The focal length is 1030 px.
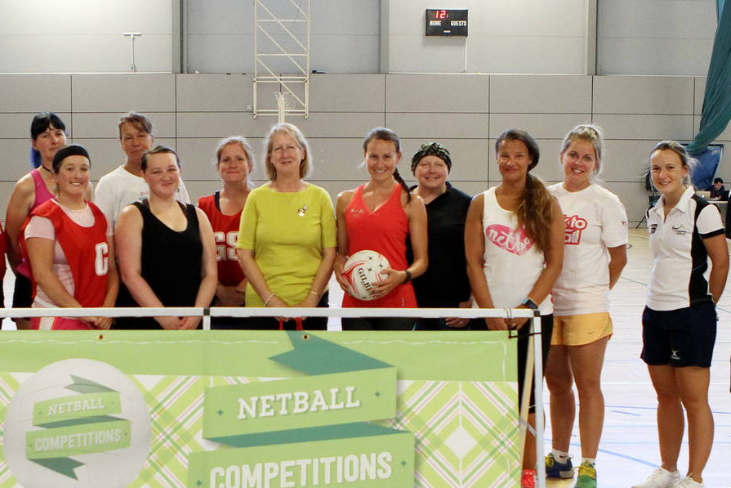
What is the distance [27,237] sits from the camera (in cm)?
416

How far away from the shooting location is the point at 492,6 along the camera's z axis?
68.5 ft

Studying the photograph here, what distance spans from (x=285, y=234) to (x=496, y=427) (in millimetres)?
1338

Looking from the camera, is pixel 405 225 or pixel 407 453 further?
pixel 405 225

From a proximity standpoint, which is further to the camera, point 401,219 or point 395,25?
point 395,25

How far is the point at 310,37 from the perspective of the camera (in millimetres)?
20471

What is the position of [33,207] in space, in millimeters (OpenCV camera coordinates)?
(-1545, -174, 4714)

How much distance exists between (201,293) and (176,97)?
16672mm

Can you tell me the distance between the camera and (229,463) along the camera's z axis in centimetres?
351

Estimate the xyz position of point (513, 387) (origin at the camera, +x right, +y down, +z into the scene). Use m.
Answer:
(0.52, 0.51, 3.69)

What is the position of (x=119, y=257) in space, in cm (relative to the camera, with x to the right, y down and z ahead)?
(-103, 5, 424)

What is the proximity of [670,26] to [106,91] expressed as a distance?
11307 millimetres

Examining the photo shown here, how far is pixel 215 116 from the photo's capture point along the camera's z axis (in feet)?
67.3

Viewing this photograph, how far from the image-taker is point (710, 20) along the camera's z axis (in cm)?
2149

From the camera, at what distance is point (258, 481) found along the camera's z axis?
350cm

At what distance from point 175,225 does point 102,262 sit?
0.35m

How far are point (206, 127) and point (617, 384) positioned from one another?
14.3 m

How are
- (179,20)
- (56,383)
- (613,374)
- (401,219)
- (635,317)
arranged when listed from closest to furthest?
(56,383)
(401,219)
(613,374)
(635,317)
(179,20)

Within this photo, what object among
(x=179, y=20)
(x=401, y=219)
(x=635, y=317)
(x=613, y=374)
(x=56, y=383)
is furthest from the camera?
(x=179, y=20)

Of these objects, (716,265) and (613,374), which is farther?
(613,374)

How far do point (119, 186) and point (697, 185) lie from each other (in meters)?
17.3

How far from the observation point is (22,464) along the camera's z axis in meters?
3.46

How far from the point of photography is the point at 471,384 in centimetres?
365
